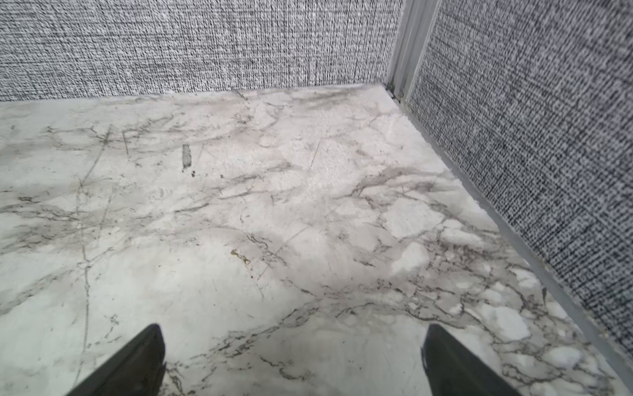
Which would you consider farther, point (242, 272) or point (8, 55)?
point (8, 55)

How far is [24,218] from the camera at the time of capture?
212 mm

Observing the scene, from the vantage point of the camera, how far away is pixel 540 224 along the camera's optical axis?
290mm

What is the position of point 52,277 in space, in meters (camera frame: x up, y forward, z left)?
(-0.056, 0.182, 0.197)

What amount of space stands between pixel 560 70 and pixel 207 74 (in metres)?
0.429

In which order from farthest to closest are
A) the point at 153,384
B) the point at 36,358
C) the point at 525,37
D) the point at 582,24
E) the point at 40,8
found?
the point at 40,8 > the point at 525,37 > the point at 582,24 > the point at 36,358 > the point at 153,384

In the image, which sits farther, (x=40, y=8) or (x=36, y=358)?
(x=40, y=8)

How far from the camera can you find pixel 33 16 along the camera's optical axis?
30.9cm

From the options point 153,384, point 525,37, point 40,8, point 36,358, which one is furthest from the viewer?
point 40,8

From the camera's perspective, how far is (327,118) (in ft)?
1.167

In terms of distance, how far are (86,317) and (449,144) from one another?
0.444 metres

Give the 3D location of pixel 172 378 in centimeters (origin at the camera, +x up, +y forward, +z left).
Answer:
(-10.0, 15.3, 8.6)

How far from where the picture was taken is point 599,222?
0.799 feet

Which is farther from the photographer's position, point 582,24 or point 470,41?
point 470,41

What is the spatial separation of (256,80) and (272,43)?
0.189 ft

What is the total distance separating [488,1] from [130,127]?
45.2 cm

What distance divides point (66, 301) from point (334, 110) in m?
0.336

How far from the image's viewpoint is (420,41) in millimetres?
426

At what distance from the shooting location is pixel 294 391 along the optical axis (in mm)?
156

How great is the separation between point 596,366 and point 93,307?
0.330m

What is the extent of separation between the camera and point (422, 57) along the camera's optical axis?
0.435 meters

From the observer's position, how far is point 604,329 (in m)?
0.245

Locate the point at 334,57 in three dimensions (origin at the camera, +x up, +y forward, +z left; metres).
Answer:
(0.219, 0.437, -0.028)
